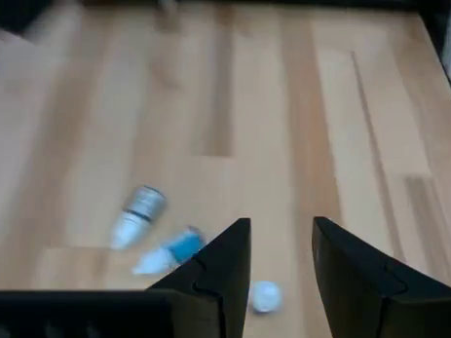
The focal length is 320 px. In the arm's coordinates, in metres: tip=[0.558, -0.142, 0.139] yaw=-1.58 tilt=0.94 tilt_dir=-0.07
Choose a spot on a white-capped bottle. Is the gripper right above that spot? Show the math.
White-capped bottle: at (265, 294)
Spot straight below the gripper: (260, 295)
Offset right in the image ≈ 0.003 m
Offset up in the image ≈ 0.001 m
Image right, in the arm's axes = (cos(yaw), sin(yaw)) = (cos(-1.58), sin(-1.58)) = (-0.009, -1.000)
Image up, in the arm's axes = (-sin(yaw), cos(yaw)) = (1.000, -0.009)
Move = offset right · image right + offset up · image up = 0.003 · (-0.009, -1.000) + 0.001 · (1.000, -0.009) = (0.001, -0.003) m
Goal = tip + move = (0.558, -0.142) + (0.001, -0.003) = (0.559, -0.145) m
Length of the move = √(0.001² + (-0.003)²) = 0.003 m
Lined up (within 0.02 m)? 0.003 < 0.02, so yes
